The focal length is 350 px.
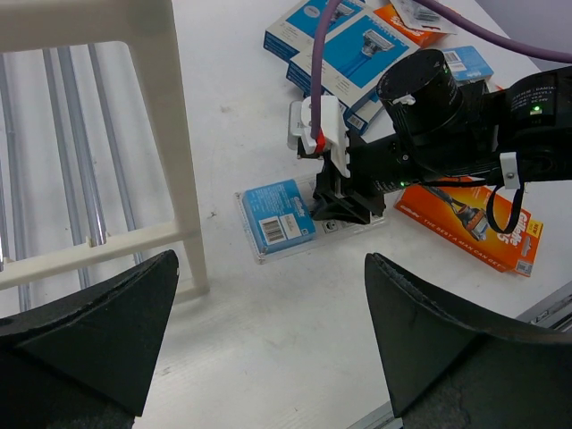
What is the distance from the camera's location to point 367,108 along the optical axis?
52.1cm

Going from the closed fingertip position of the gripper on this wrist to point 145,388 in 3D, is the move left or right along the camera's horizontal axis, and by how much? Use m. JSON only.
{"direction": "left", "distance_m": 0.041}

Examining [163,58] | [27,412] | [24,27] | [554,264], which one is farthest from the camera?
[554,264]

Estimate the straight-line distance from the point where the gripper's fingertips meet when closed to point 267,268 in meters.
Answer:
0.288

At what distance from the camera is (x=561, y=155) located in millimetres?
254

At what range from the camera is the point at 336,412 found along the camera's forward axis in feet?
1.244

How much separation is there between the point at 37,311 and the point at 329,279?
14.89 inches

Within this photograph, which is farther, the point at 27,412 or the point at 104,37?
the point at 104,37

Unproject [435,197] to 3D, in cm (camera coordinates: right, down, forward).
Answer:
(21.0, -2.9, 48.6)

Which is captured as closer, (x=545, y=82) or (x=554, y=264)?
(x=545, y=82)

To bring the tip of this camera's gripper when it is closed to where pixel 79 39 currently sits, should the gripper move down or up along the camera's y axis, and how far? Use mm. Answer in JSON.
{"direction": "up", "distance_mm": 65}

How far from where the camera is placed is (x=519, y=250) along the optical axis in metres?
0.475

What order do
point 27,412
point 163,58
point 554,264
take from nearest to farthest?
point 27,412, point 163,58, point 554,264

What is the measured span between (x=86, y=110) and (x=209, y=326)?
0.343 m

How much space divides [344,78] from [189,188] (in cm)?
38.4

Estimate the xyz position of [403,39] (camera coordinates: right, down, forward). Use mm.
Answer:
(187, -281, 547)

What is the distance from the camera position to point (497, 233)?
48.0cm

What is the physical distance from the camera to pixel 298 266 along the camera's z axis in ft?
1.444

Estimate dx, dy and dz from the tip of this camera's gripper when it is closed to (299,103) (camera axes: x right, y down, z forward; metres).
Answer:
(0.019, -0.121, 0.168)

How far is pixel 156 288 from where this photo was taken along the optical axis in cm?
12.5

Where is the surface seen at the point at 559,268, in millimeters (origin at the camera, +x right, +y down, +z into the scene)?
(396, 72, 500)

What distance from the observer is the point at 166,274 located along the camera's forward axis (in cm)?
13.5

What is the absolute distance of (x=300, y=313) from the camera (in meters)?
0.417

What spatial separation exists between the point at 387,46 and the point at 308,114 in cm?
31.8

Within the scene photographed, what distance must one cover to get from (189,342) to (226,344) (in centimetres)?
4.1

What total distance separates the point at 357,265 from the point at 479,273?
0.174 m

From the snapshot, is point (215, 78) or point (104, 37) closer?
point (104, 37)
